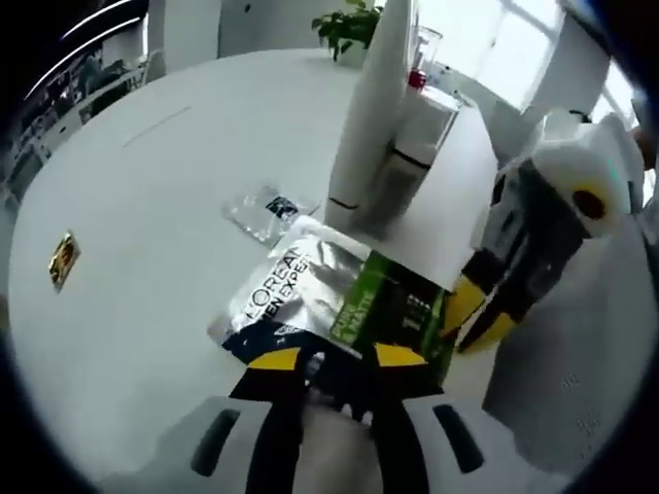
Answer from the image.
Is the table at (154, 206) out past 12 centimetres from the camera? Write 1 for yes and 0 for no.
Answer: 1
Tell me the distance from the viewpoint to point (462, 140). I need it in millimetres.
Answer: 399
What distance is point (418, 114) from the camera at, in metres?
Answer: 0.098
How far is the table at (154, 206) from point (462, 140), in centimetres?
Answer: 57.2
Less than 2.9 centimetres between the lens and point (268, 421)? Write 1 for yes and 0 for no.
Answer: 0
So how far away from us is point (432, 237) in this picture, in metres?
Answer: 0.200
